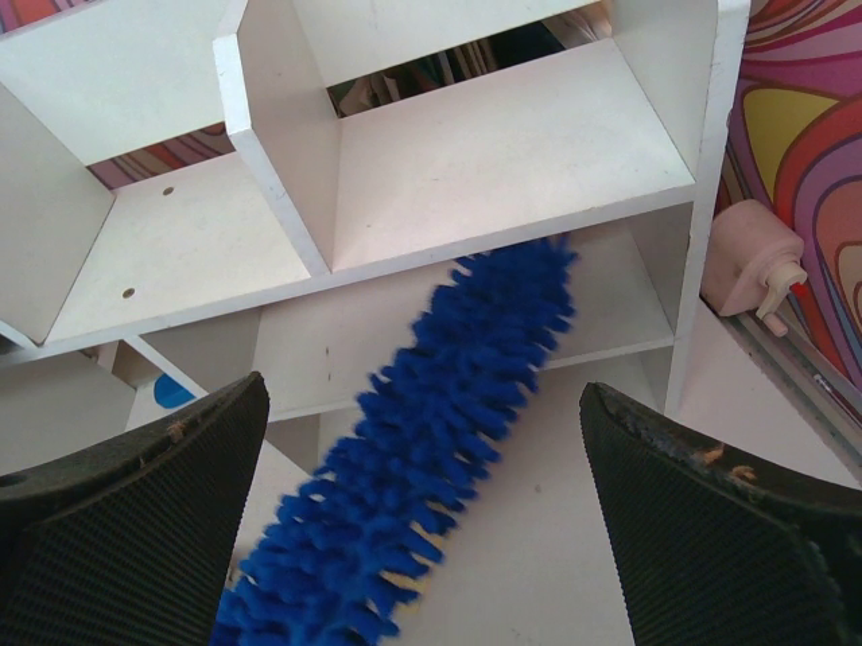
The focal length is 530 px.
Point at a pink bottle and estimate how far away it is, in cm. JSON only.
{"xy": [752, 269], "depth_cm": 43.0}
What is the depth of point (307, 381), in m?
0.409
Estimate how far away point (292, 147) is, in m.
0.254
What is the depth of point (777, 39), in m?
0.369
